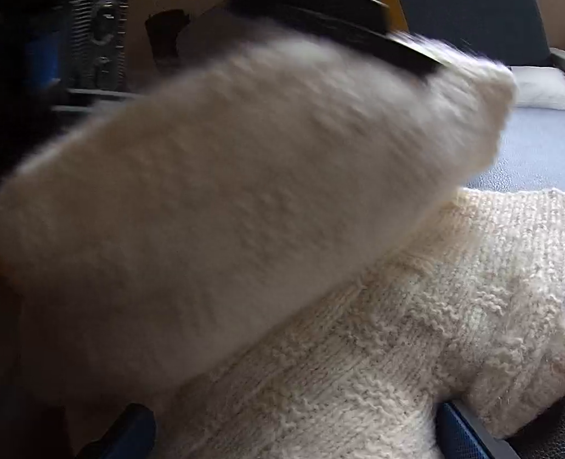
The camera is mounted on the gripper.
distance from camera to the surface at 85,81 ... 0.104 meters
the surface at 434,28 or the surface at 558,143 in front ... The surface at 558,143
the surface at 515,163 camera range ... 0.195 meters
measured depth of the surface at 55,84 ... 0.099 meters
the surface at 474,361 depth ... 0.089 meters
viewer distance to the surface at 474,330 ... 0.093 meters
